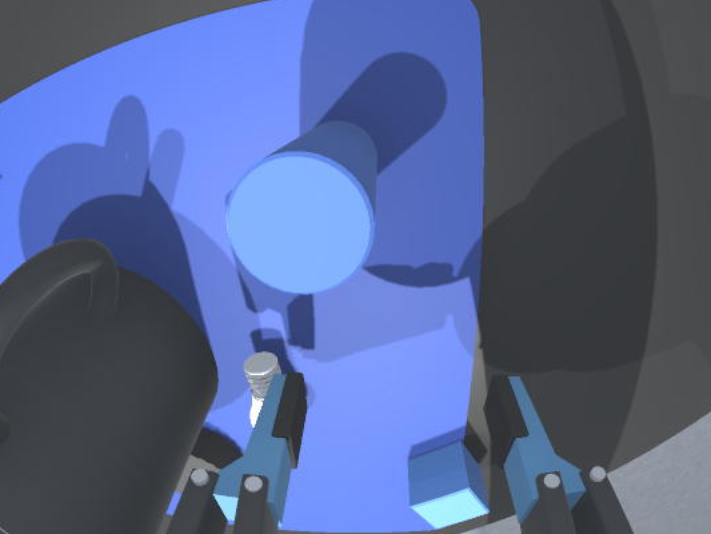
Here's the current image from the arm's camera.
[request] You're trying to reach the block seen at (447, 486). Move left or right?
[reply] Right.
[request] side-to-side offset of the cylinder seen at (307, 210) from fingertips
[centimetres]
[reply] Left 1.9 cm.
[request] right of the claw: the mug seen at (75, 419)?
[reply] No.
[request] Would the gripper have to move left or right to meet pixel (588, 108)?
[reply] Right.
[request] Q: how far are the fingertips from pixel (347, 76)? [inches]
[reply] 4.1 in.
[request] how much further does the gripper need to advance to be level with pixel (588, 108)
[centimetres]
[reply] 2.6 cm.
